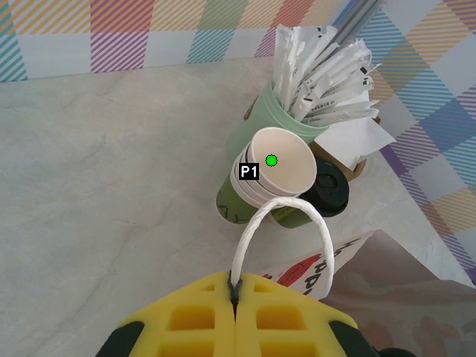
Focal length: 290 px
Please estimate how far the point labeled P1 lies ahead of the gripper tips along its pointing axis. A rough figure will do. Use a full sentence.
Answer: The approach depth from the fingertips to the point labeled P1 is about 278 millimeters.
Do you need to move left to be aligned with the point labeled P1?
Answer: No.
